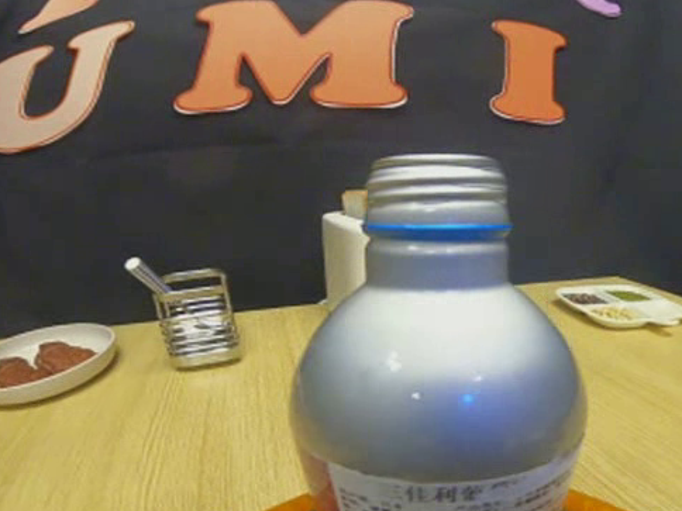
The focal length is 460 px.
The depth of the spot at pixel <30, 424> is 11.1 in.
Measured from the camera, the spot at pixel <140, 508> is 7.4 in away.
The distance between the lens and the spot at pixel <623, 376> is 11.8 in.
